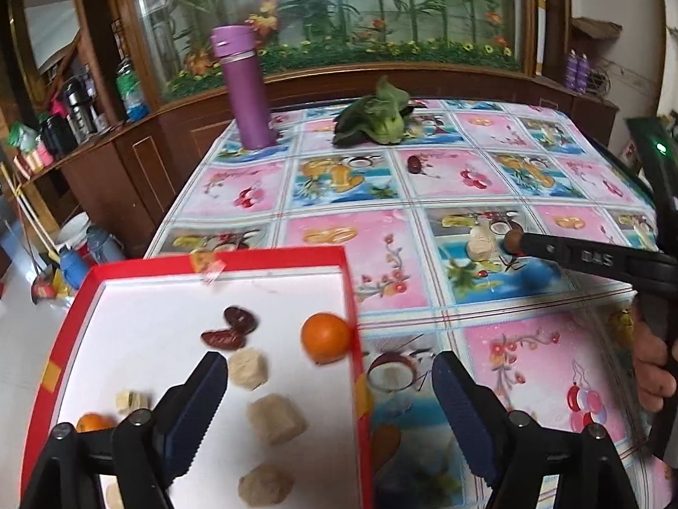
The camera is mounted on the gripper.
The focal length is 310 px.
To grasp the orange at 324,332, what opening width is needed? 3.1 cm
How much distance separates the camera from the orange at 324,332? 18.6 cm
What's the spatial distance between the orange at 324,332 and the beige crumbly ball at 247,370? 5.5 cm
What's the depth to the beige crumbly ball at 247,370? 18.3 cm
